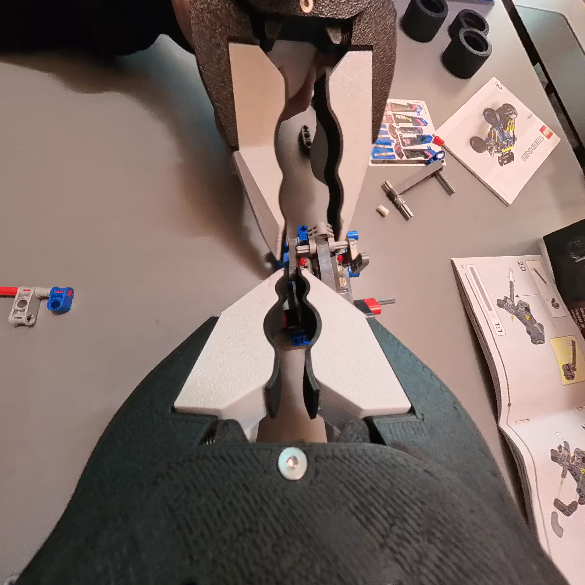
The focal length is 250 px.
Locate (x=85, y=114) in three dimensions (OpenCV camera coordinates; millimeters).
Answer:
(-154, -132, 183)

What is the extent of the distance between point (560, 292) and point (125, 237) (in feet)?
1.207

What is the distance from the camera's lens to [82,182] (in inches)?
6.72

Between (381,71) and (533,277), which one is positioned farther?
(533,277)

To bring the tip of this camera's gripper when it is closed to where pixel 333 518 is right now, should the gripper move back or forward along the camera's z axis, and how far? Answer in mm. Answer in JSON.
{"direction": "back", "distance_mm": 110}

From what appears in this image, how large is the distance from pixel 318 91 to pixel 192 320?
0.499ft

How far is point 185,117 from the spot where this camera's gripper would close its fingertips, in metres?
0.161

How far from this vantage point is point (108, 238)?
0.542 ft

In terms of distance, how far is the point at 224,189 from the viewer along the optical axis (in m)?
0.191

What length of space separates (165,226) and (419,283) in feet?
0.663

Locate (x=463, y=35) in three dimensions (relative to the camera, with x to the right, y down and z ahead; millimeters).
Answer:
(186, -280, 267)

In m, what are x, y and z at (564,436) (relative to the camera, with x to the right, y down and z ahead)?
(0.204, 0.108, 0.184)

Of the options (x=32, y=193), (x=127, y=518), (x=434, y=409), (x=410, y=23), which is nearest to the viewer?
(x=127, y=518)

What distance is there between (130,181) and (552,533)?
0.384m

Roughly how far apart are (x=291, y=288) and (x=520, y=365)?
0.631 ft

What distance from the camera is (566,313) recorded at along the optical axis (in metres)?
0.219

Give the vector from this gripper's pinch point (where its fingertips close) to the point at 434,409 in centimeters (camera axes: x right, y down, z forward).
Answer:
(3.7, 4.5, -8.9)

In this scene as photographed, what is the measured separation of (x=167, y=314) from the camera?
0.161 m

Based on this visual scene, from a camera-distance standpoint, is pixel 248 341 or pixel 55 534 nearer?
pixel 55 534

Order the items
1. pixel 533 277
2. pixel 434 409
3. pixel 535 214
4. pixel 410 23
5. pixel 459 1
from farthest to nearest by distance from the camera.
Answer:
pixel 459 1 > pixel 410 23 > pixel 535 214 > pixel 533 277 > pixel 434 409

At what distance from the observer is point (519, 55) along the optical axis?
1.028 ft

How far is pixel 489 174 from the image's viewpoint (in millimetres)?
249

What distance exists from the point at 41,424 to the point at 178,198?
0.522ft

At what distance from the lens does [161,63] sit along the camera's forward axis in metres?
0.207

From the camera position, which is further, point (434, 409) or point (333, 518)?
point (434, 409)

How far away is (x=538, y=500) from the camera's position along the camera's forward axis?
6.65 inches

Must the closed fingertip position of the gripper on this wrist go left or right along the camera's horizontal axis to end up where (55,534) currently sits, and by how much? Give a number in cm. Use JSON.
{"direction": "left", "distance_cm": 4.2}
